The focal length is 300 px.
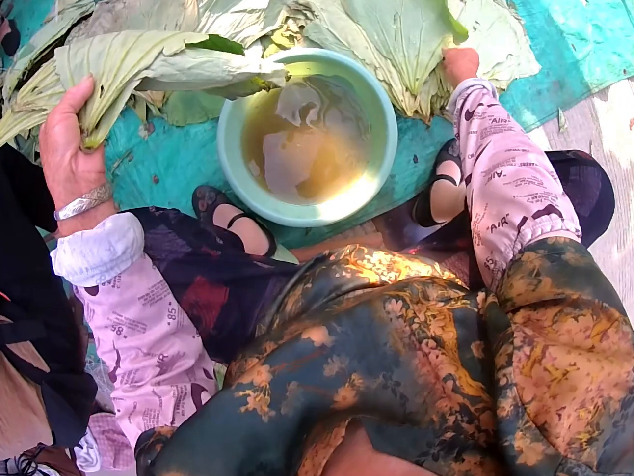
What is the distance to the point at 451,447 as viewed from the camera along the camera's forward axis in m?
0.138

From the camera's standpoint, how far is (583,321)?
0.127 meters

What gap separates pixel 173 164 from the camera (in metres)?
0.650

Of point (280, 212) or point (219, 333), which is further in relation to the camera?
point (280, 212)

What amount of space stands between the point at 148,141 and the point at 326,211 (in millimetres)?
478

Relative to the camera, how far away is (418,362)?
0.190 metres

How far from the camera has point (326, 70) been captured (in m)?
0.539

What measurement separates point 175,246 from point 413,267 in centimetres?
27.7

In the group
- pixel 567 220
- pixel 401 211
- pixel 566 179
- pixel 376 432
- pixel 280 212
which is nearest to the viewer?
pixel 376 432

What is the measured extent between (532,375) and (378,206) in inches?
22.17

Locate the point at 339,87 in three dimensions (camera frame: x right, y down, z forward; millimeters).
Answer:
(41, -309, 562)

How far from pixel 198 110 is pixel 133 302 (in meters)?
0.518

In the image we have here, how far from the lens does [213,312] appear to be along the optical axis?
332 millimetres

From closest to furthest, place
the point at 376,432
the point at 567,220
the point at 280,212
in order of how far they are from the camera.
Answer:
the point at 376,432
the point at 567,220
the point at 280,212

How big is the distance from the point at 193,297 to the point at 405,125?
0.576m

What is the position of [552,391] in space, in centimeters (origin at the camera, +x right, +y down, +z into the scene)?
(12.3, 8.4, 10.8)

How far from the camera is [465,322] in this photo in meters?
0.189

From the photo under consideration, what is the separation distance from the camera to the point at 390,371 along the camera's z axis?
0.202 m

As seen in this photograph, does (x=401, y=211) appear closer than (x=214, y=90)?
No

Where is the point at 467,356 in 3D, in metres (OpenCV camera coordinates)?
(0.098, 0.080, 0.172)

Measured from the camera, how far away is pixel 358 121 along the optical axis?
59.5cm

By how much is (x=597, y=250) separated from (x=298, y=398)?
109.1cm
